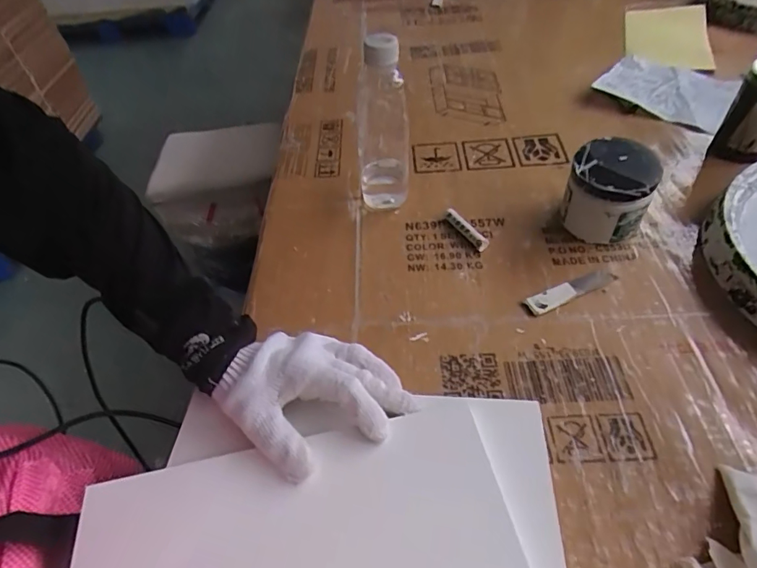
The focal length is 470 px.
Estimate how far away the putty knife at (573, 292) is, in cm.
46.8
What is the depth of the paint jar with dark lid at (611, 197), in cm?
50.0
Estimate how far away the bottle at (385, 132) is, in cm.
50.6
